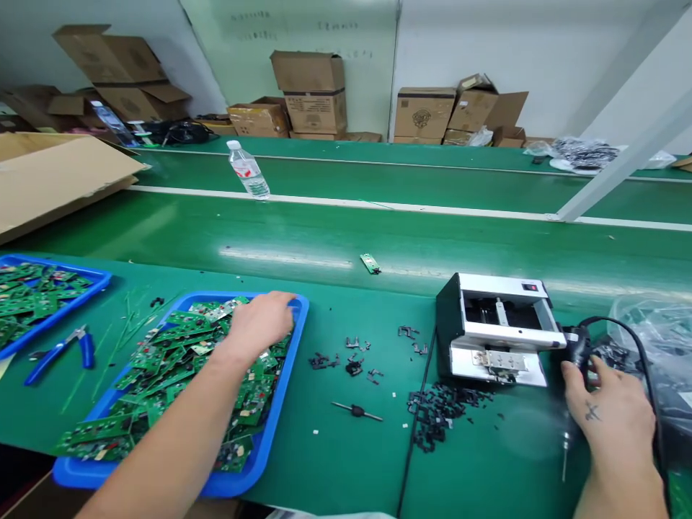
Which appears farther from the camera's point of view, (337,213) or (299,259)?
(337,213)

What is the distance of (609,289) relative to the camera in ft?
1.57

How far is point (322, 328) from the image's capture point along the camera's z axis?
1.475 ft

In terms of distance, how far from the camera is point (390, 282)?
519 millimetres

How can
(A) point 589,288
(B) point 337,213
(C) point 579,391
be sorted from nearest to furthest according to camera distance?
1. (C) point 579,391
2. (A) point 589,288
3. (B) point 337,213

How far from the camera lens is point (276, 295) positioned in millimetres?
393

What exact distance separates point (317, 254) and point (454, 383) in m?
0.46

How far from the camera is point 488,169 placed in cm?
103.4

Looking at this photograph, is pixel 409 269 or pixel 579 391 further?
pixel 409 269

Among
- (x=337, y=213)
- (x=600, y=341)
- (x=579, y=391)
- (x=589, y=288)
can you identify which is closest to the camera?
(x=579, y=391)

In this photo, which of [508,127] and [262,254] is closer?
[262,254]

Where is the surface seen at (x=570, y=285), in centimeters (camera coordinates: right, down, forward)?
(54.0, 8.3, 49.6)

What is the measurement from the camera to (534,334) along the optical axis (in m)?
0.27

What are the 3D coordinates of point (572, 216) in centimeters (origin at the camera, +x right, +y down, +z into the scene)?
(70.4, -17.7, 64.2)

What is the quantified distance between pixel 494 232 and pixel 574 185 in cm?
86.5

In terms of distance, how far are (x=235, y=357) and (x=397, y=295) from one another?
0.32 metres

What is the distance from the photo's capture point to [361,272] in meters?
0.55

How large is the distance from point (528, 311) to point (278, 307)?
0.41 m

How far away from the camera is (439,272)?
0.54 meters

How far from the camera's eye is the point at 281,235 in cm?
68.1

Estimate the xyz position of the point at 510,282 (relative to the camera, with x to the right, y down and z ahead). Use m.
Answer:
(0.252, 0.048, 0.325)

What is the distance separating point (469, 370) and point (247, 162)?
85.6cm

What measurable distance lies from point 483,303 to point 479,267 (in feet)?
0.72
